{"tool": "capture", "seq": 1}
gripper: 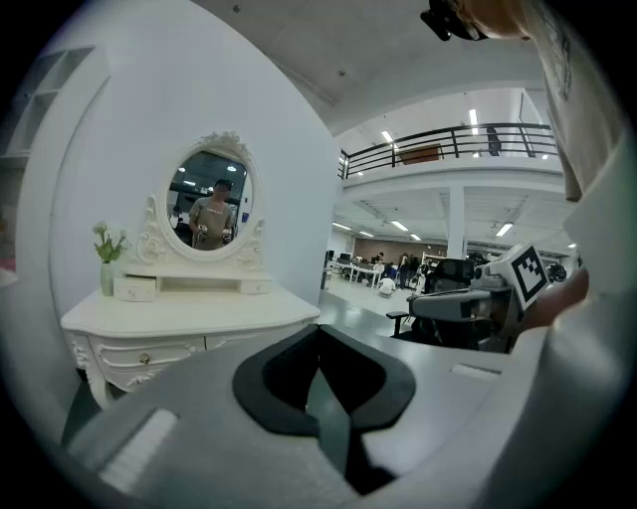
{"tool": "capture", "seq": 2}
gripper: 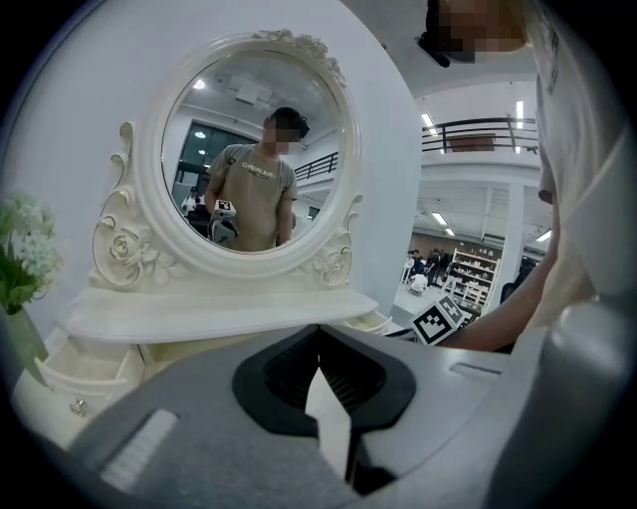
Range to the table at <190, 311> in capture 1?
The table at <190, 311> in capture 1 appears at a camera distance of 450 mm.

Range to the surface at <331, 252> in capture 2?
The distance from the camera to the surface at <331, 252> in capture 2 is 446 mm.

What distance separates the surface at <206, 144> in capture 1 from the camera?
The surface at <206, 144> in capture 1 appears at a camera distance of 583 mm.

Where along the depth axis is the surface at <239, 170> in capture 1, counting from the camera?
Seen from the camera, the surface at <239, 170> in capture 1 lies at a depth of 774 mm.

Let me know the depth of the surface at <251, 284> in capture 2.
The surface at <251, 284> in capture 2 lies at roughly 334 mm from the camera.

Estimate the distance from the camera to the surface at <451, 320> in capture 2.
The estimated depth of the surface at <451, 320> in capture 2 from the camera is 198 mm.

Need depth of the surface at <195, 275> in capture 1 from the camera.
From where the picture was taken, the surface at <195, 275> in capture 1 is about 587 mm away.

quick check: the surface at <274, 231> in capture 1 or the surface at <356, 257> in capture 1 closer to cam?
Of the surface at <274, 231> in capture 1 and the surface at <356, 257> in capture 1, the shallower in depth is the surface at <274, 231> in capture 1.

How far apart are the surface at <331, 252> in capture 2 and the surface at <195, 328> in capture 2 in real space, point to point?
The segment joining the surface at <331, 252> in capture 2 and the surface at <195, 328> in capture 2 has a length of 370 mm.

